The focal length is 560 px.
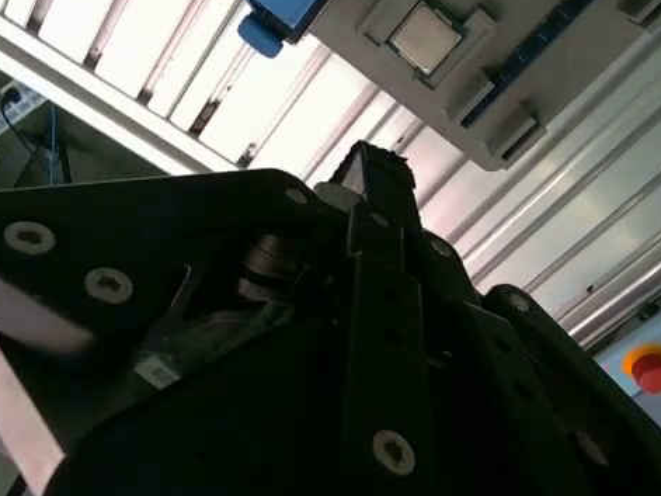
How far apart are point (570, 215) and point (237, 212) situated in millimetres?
361

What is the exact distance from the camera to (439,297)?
10.9 centimetres

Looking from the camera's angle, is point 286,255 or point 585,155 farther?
point 585,155

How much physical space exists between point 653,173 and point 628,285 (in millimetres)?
100

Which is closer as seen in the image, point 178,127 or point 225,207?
point 225,207

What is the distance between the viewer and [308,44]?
34.7 cm

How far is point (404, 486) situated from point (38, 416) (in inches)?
1.71

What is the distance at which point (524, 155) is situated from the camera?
382mm

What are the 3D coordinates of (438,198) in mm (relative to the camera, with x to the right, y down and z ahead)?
(79, -36, 405)

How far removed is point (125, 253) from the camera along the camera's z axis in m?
0.081

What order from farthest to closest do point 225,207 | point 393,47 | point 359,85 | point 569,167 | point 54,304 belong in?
point 569,167 > point 359,85 > point 393,47 > point 225,207 > point 54,304

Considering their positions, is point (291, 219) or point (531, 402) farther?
point (291, 219)

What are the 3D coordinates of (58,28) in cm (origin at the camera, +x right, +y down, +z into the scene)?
(-17.6, -14.1, 35.1)

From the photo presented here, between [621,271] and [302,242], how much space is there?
39.5cm

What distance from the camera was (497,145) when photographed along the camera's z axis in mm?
349

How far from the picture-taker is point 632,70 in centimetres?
34.3

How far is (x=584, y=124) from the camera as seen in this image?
36.5 cm

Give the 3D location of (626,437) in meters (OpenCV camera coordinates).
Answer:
(0.050, 0.032, 0.095)

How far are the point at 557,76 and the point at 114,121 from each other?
29.6cm

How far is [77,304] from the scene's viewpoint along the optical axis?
70 millimetres

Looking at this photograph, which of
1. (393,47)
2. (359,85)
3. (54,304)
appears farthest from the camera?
(359,85)

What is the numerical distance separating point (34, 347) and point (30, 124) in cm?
140.4

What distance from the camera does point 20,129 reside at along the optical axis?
128.5 cm
